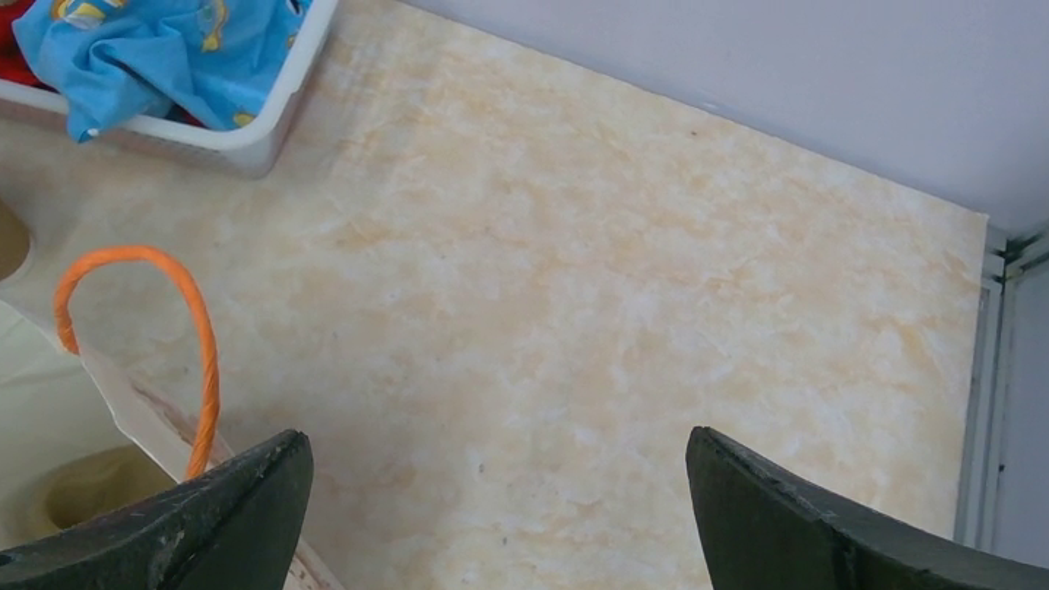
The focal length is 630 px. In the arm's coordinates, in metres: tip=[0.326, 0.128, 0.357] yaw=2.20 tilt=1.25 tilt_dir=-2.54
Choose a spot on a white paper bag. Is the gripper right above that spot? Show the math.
White paper bag: pixel (13, 408)
Spot straight below the gripper: (459, 551)
Gap right in the picture ≈ -0.231 m
Gap up in the picture ≈ 0.055 m
Picture right, in the arm's axes = (cos(yaw), sin(yaw)) = (cos(2.20), sin(2.20)) = (-0.589, 0.808)
Picture up, in the arm's axes = (-sin(yaw), cos(yaw)) = (-0.808, -0.589)
Move = gap right · picture right + gap up · picture up = -0.231 · (-0.589, 0.808) + 0.055 · (-0.808, -0.589) = (0.092, -0.219) m
Goal = tip + move = (0.326, 0.128) + (0.092, -0.219) = (0.418, -0.091) m
Length of the move = √(0.092² + (-0.219)²) = 0.238 m
Lined up (within 0.02 m)? 0.238 ≥ 0.02, so no
